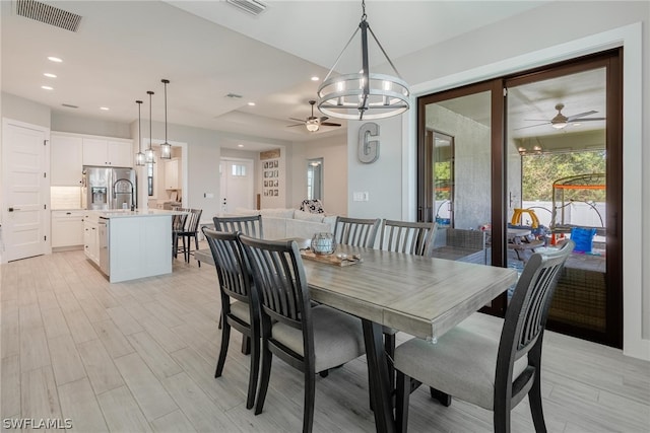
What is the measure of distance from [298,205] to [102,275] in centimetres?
558

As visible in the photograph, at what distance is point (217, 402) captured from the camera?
1797 mm

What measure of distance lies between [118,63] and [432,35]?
12.6 ft

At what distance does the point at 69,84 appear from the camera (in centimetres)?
480

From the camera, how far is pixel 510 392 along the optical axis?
3.76ft

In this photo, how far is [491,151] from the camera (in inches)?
119

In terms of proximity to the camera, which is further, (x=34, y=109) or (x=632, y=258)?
(x=34, y=109)

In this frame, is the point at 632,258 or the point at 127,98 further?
the point at 127,98

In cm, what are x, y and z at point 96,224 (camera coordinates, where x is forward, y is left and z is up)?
(482, 354, -13)

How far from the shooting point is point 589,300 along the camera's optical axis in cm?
260

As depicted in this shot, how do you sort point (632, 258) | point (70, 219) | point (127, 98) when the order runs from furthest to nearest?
point (70, 219)
point (127, 98)
point (632, 258)

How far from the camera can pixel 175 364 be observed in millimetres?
2195

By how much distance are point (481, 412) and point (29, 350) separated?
317cm

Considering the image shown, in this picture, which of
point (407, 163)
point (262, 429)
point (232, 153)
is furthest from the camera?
point (232, 153)

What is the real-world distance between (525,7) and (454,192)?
67.1 inches

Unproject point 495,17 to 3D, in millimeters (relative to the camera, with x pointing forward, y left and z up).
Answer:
(2783, -1523, 1782)

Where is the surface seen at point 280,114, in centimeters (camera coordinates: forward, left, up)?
(711, 101, 235)

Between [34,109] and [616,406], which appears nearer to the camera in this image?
[616,406]

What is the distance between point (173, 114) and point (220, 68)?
2874 millimetres

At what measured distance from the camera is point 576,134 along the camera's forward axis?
8.61ft

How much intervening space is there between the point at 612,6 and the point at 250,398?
3.66 m

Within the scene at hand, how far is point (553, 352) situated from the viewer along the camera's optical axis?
2359 millimetres

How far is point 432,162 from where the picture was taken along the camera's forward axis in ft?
11.6
